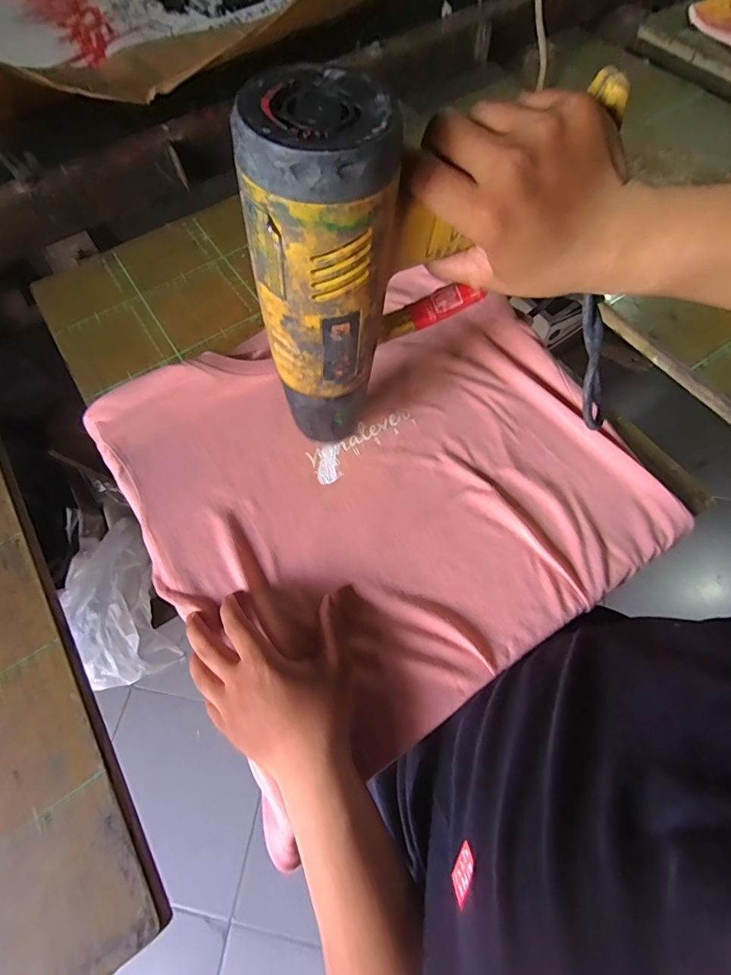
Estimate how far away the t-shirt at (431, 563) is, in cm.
37.8
